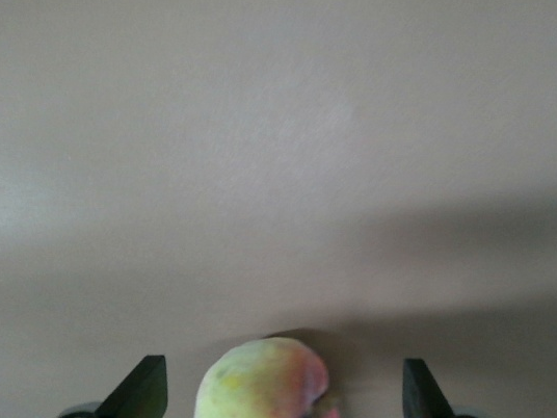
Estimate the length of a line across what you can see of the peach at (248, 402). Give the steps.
Physical size ≈ 7.6 cm
Opposite edges: (196, 402), (336, 402)
Size in the image = 336 - 196 = 140 px
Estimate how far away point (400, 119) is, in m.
0.221
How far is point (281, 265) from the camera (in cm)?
24.6
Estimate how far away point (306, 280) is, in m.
0.244
